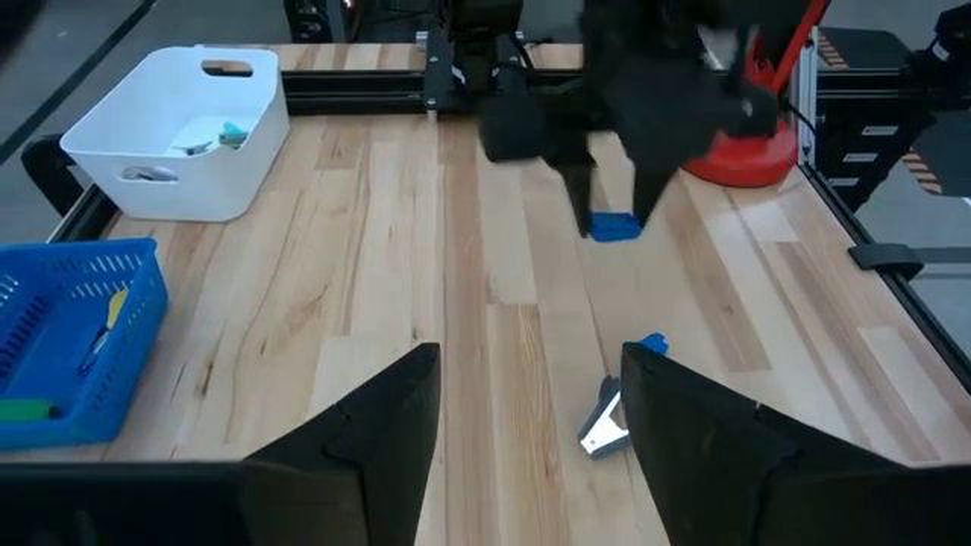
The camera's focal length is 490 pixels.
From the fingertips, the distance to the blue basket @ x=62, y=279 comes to 44.5cm.
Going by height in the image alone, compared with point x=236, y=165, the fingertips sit lower.
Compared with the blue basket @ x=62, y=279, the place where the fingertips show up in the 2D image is lower.
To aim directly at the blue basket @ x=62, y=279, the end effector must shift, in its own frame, down.
